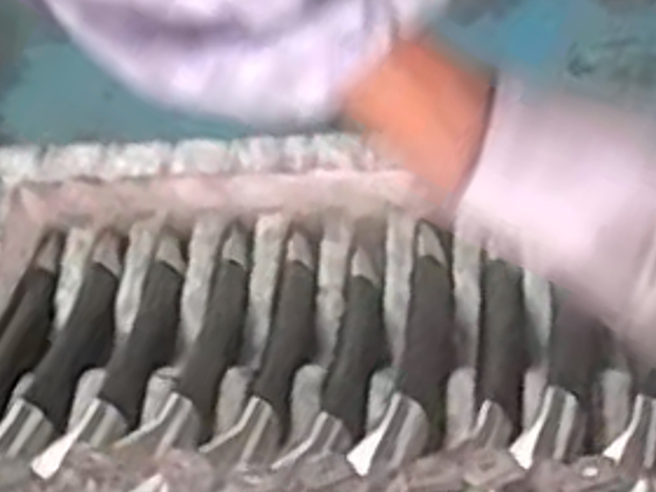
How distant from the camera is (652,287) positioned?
45.9cm

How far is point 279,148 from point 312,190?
2.7 centimetres

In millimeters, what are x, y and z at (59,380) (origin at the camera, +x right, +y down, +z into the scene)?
(-129, 65, 650)

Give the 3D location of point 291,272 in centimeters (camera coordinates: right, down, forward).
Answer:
(-1.9, 1.4, 70.1)

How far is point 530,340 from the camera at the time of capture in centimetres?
65.0

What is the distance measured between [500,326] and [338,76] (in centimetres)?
26.2

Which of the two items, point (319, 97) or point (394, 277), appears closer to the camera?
point (319, 97)

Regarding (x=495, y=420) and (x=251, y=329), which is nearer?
(x=495, y=420)

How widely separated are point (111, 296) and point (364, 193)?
14.1cm

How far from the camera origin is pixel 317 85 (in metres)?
0.43

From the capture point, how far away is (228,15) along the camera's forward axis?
0.43 m

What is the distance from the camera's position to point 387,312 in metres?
0.67

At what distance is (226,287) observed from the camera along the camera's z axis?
2.272 feet

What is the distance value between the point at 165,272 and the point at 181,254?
1.6cm

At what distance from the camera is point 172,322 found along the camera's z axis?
2.239 ft

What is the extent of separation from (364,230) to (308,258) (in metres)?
0.04

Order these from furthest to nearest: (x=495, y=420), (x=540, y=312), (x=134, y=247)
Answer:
1. (x=134, y=247)
2. (x=540, y=312)
3. (x=495, y=420)

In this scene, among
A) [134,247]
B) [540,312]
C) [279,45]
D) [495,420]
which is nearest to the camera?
[279,45]

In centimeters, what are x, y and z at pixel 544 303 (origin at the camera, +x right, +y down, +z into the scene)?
(10.4, 2.8, 65.7)

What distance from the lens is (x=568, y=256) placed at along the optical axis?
45.8 centimetres

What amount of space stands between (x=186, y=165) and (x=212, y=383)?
0.13m

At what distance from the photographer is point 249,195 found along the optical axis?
2.328 ft
